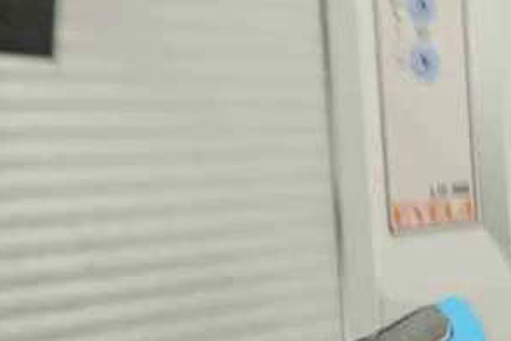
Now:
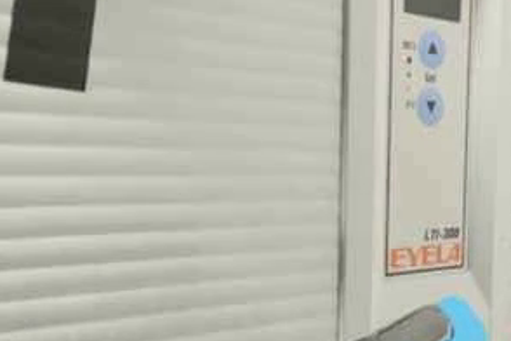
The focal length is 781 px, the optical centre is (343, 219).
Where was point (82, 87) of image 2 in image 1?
[52, 57]
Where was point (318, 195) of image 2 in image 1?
[310, 158]
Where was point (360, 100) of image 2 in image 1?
[346, 59]
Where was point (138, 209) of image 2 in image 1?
[121, 178]
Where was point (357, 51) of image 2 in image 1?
[338, 10]
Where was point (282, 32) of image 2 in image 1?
out of view
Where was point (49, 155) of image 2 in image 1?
[27, 128]
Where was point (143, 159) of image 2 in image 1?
[123, 128]
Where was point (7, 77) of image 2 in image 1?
out of view
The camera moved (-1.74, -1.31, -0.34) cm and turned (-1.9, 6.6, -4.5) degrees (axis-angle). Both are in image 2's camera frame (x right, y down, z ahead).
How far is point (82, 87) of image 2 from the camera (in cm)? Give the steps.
In image 1: (52, 57)
Lens distortion: small
Corrected for the turn = (52, 57) rotated by (1.9, -6.6, 4.5) degrees = (-43, -7)
Parallax in x = -43 − 82 = -125 px
Pixels from centre = -43 − 343 = -386 px
Depth = (focal length × move right − pixels from centre × move ahead) ÷ parallax = (781 × (-1.74) − (-386) × (-0.34)) ÷ (-125) = (-1358.94 − 131.24) ÷ (-125) = -1490.18 ÷ (-125) = 11.9 cm
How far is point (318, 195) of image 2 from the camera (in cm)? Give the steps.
In image 1: (310, 158)
Lens distortion: small
Corrected for the turn = (310, 158) rotated by (1.9, -6.6, 4.5) degrees = (225, 125)
Parallax in x = 225 − 318 = -93 px
Pixels from centre = 225 − 343 = -118 px
Depth = (focal length × move right − pixels from centre × move ahead) ÷ parallax = (781 × (-1.74) − (-118) × (-0.34)) ÷ (-93) = (-1358.94 − 40.12) ÷ (-93) = -1399.06 ÷ (-93) = 15.0 cm
